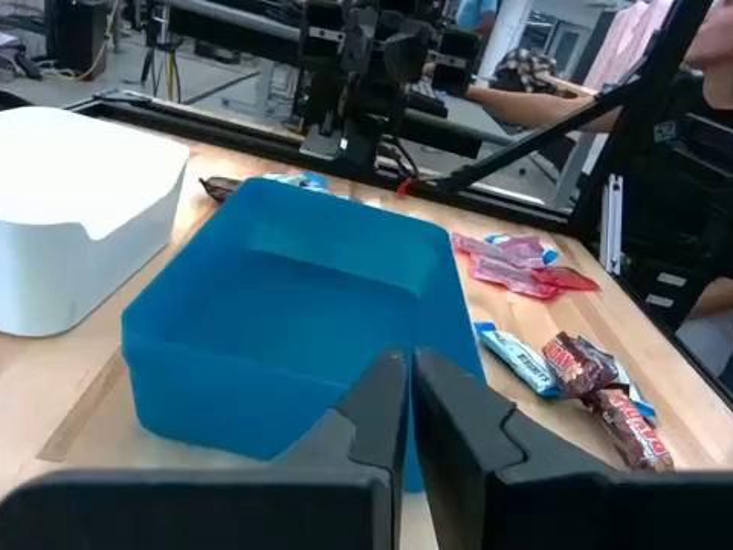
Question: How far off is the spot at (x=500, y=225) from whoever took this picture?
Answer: 72.2 centimeters

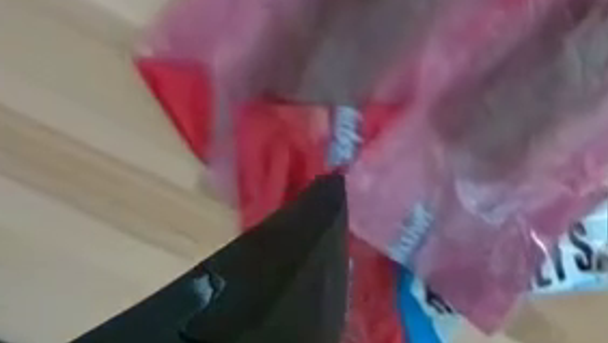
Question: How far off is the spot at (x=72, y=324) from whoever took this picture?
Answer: 28.3 centimeters

